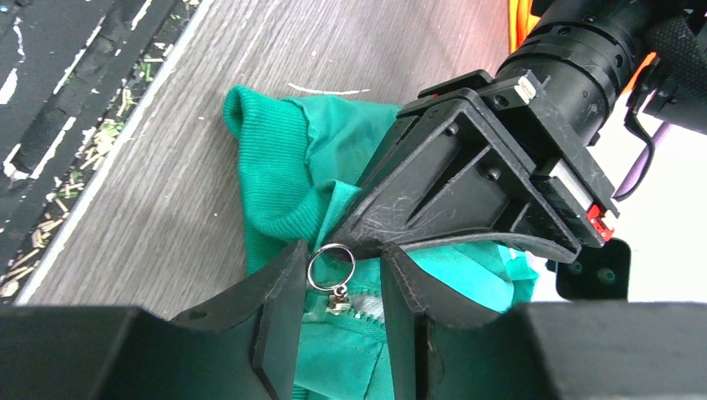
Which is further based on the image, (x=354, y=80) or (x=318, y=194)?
(x=354, y=80)

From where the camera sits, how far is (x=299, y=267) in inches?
4.77

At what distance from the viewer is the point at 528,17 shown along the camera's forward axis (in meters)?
0.46

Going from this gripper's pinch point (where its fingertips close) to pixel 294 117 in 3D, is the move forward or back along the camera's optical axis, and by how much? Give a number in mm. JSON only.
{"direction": "forward", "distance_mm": 40}

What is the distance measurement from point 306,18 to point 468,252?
17.9cm

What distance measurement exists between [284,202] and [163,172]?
0.06 meters

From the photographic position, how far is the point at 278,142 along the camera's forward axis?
0.597 feet

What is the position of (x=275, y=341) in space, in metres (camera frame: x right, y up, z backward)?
(-0.017, -0.031, -0.082)

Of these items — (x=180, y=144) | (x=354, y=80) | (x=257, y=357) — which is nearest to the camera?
(x=257, y=357)

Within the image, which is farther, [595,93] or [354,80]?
[354,80]

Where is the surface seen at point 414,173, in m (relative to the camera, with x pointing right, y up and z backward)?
(0.027, 0.013, -0.151)

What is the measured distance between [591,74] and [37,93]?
23.6cm

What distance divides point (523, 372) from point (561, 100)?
0.16 metres

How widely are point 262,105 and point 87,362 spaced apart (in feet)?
0.52

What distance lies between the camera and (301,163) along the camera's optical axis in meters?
0.19

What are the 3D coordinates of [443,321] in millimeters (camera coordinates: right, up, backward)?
(18, -22, -68)

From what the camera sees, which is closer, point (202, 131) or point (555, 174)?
point (555, 174)

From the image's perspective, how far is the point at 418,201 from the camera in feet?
0.51

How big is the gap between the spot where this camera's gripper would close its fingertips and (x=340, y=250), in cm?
0.6

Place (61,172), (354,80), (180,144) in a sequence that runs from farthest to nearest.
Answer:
(354,80), (180,144), (61,172)

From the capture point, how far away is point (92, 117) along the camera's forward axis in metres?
0.15

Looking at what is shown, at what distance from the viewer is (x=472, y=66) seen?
41.0cm

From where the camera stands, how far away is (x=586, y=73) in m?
0.16

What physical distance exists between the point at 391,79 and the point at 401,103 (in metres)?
0.02

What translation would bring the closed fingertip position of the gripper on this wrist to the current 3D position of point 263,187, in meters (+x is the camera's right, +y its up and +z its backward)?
(-0.038, 0.026, -0.024)

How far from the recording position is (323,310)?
0.512 ft

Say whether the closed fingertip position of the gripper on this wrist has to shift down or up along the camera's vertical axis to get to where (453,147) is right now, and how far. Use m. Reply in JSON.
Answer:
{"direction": "up", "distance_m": 0.042}
